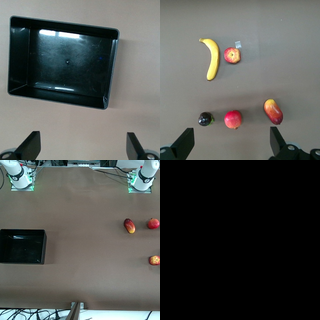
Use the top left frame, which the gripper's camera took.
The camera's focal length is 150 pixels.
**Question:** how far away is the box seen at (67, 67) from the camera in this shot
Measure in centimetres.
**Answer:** I'd say 59 cm.

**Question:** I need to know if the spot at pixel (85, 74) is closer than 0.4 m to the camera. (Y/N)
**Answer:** N

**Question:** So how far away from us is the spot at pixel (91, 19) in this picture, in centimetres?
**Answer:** Roughly 56 cm from the viewpoint.

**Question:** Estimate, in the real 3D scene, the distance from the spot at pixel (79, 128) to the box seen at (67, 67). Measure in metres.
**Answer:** Just about 0.27 m.

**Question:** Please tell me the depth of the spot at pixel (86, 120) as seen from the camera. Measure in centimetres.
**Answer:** About 62 cm from the camera.

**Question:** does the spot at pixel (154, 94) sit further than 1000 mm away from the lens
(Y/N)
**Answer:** N

